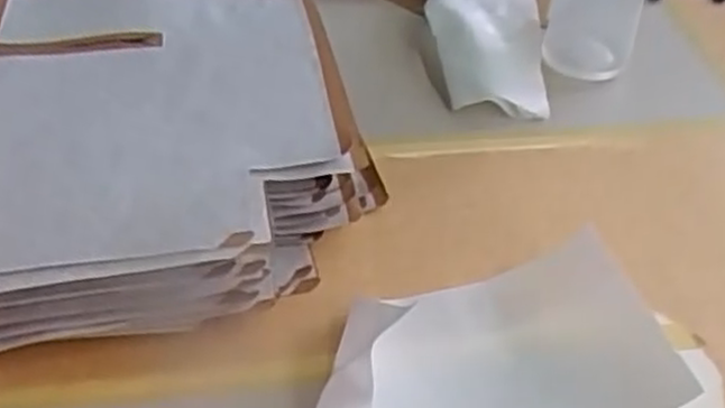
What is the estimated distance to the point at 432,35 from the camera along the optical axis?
0.603 meters

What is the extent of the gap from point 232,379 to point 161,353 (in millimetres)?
39

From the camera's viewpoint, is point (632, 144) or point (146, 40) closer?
point (146, 40)

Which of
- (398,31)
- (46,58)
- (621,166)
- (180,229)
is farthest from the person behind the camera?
(398,31)

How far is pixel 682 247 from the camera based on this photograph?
0.465 m

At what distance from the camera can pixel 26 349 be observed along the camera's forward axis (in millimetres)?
387

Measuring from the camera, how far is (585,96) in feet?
1.911

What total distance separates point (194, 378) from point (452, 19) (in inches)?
13.44

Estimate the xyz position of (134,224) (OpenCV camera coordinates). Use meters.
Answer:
(-0.100, 0.010, 0.366)

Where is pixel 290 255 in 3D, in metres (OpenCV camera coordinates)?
(-0.039, 0.028, 0.442)

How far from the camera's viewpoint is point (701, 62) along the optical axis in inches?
24.09

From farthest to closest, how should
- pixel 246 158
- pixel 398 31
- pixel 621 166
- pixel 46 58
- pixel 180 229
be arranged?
pixel 398 31
pixel 621 166
pixel 46 58
pixel 246 158
pixel 180 229

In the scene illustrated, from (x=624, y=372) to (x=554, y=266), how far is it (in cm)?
7.6

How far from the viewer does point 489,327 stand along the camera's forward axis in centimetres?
41.6

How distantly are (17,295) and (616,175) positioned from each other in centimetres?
35.1

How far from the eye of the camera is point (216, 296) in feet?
1.276

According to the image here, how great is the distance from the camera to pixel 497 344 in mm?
406

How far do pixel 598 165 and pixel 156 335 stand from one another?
0.961ft

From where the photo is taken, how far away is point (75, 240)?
1.185ft

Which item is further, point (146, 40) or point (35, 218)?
point (146, 40)

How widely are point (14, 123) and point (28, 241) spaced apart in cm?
9.6

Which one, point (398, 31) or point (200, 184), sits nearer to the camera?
point (200, 184)

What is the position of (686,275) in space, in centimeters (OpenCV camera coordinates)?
(18.6, 4.1, 45.0)
